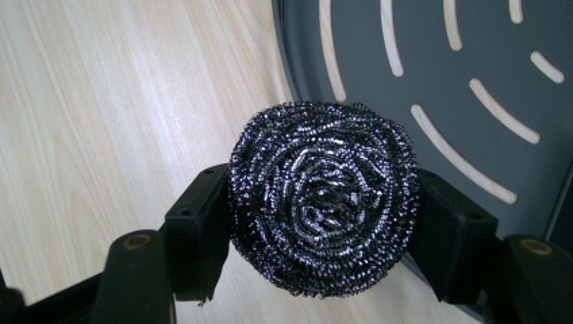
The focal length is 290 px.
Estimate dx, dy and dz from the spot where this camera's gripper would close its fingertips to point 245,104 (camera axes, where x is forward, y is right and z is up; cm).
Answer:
(8.5, -3.6, 4.5)

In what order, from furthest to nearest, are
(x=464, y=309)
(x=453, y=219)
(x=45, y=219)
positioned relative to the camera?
(x=45, y=219)
(x=464, y=309)
(x=453, y=219)

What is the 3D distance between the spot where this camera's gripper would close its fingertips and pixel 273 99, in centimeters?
9.8

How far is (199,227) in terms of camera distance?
0.220 feet

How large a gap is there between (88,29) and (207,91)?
9.8cm

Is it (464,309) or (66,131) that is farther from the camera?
(66,131)

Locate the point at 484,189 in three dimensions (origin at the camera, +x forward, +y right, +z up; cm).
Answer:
(18.5, 12.6, -1.8)

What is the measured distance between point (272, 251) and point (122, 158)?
0.543 ft

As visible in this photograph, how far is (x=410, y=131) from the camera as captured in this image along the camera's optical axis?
18.9 cm

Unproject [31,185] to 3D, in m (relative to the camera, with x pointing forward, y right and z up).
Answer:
(0.207, -0.180, -0.017)

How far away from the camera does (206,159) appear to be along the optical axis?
7.82 inches

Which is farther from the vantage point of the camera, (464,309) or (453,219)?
(464,309)

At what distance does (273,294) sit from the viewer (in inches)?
7.64

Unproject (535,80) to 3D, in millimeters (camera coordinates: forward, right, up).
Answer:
(185, 158, 52)

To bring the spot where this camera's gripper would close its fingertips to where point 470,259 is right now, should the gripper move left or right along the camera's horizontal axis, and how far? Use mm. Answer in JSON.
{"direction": "right", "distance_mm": 35}

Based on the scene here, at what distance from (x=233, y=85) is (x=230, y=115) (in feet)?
0.066

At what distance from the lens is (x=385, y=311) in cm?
18.9

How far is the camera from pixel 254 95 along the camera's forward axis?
0.647 ft

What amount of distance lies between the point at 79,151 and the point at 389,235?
215 millimetres

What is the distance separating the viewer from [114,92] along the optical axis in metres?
0.204

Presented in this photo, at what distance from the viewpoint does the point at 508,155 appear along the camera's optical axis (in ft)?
0.607

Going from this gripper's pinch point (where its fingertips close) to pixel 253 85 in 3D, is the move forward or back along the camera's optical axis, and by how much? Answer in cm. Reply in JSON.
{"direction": "forward", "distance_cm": 8.5}

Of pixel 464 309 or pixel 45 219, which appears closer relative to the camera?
pixel 464 309

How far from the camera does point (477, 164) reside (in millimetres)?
186

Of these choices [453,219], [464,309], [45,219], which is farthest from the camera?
[45,219]

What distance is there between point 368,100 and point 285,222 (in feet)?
0.443

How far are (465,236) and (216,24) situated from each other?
0.194 m
